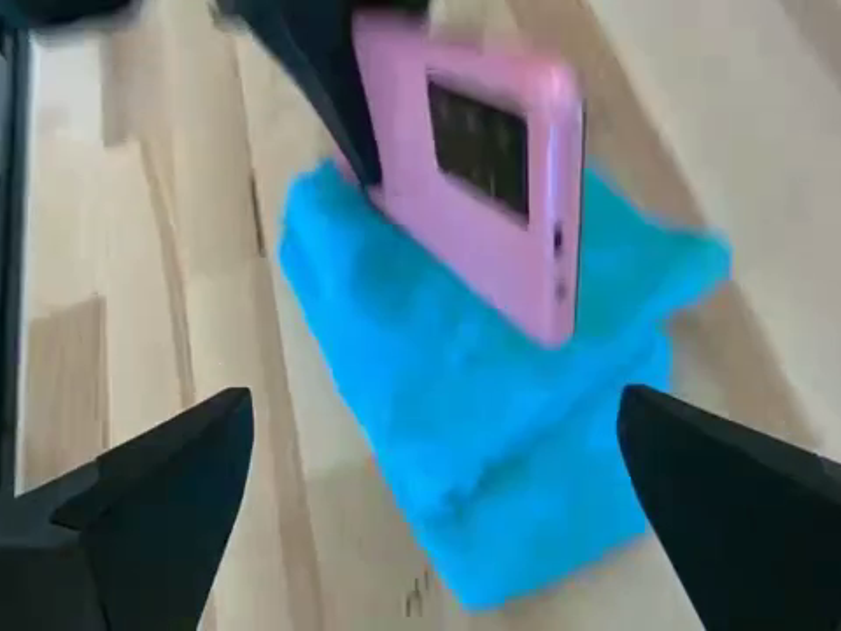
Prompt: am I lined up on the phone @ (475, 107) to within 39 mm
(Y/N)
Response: N

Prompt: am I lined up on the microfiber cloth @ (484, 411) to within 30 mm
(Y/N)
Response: N

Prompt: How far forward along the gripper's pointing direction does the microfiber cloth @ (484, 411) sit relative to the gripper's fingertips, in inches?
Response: 3.2 in

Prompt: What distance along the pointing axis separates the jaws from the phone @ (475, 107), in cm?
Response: 1.3 cm

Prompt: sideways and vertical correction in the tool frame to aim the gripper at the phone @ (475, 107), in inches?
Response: 0.2 in to the right, 2.2 in up

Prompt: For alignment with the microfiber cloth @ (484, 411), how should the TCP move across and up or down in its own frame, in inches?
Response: 0.9 in to the right, 1.8 in down

